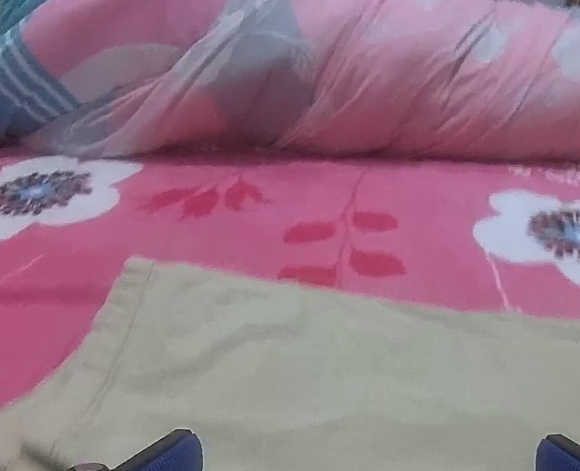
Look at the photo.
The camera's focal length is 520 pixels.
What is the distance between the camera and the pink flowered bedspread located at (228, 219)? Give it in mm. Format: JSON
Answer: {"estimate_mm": 495}
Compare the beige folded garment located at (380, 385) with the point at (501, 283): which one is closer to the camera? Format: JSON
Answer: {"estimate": "beige folded garment located at (380, 385)"}
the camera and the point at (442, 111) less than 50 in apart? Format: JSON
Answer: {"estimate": true}
